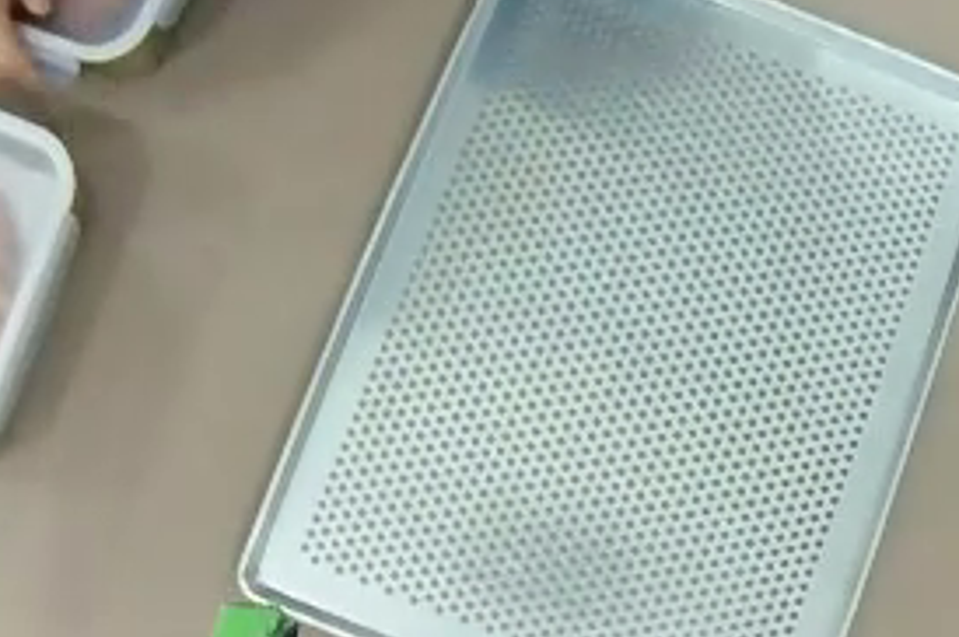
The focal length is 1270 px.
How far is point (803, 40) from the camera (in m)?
0.71
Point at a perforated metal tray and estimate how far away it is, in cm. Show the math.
Position in the image: (596, 453)
Opposite edges: (370, 247), (905, 453)
Size in pixels = sqrt((905 - 370)^2 + (453 - 247)^2) = 573 px
True size: about 30.8 cm
Distance = focal length * true size / size in pixels = 1270 * 30.8 / 573 = 68.3 cm
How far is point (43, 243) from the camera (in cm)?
58.7
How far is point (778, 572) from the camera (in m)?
0.65
